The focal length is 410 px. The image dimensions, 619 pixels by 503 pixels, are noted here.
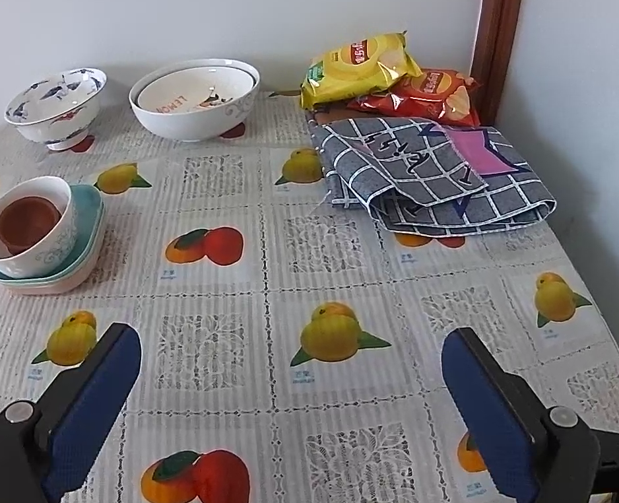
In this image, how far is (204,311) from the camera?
0.37 m

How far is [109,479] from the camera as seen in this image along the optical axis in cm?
25.4

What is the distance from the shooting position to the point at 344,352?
0.35m

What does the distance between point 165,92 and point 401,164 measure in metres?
0.39

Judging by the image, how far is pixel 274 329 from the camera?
0.36 metres

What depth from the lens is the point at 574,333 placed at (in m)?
0.35

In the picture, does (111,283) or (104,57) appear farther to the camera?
(104,57)

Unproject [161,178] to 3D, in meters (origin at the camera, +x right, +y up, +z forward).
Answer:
(-0.192, 0.093, 0.496)

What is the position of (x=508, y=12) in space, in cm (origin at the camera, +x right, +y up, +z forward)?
(36.4, 41.8, 57.2)

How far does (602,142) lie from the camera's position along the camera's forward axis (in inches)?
18.15

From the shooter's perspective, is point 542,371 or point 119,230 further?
point 119,230

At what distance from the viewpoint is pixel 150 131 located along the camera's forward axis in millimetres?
533

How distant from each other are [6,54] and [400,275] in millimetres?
758

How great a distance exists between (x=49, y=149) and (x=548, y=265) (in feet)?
2.41

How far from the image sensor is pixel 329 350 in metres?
0.35

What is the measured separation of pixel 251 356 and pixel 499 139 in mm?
437

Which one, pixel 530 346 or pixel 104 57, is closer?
pixel 530 346
